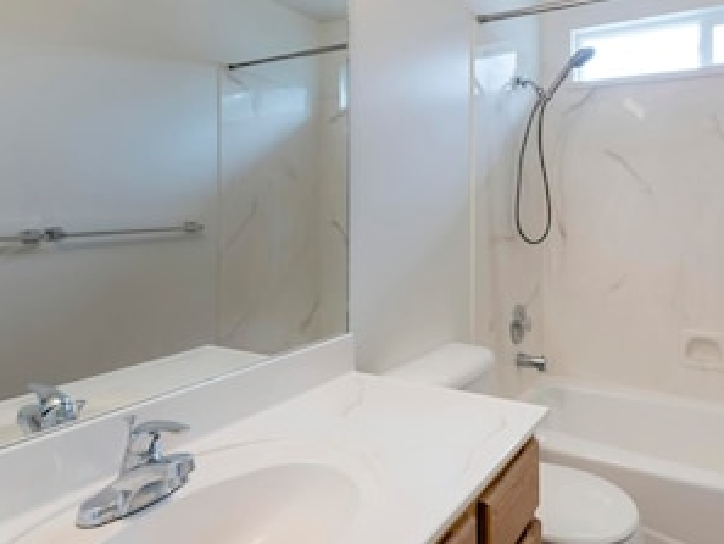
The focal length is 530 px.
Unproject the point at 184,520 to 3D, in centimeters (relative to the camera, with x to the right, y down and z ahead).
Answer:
(-24, 35, 90)

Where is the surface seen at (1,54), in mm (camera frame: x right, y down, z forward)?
(-510, -330, 861)

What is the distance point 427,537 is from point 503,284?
1624mm

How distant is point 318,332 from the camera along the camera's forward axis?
4.60 ft

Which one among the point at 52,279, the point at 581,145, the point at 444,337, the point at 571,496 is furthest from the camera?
the point at 581,145

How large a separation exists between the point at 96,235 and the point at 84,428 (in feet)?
1.00

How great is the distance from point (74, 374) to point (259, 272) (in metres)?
0.41

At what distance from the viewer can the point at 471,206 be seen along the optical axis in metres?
1.95

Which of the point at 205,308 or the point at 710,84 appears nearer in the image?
the point at 205,308

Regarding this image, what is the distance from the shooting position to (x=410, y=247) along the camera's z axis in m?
1.67

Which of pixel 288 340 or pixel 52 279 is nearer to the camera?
pixel 52 279

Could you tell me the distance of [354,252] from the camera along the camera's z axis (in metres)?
1.48

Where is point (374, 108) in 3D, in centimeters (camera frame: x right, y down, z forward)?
(5, -47, 146)

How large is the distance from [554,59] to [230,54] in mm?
1734

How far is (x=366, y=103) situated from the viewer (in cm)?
144

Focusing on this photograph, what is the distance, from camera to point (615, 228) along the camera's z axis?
2.23m

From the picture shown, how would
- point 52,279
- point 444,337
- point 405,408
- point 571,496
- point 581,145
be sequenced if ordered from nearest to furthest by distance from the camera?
1. point 52,279
2. point 405,408
3. point 571,496
4. point 444,337
5. point 581,145

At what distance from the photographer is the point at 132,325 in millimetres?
1083

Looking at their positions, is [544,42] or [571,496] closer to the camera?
[571,496]

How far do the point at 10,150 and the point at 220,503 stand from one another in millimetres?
619

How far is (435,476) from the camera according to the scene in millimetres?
869

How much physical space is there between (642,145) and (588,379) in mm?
1107

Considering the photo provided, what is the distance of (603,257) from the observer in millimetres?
2282
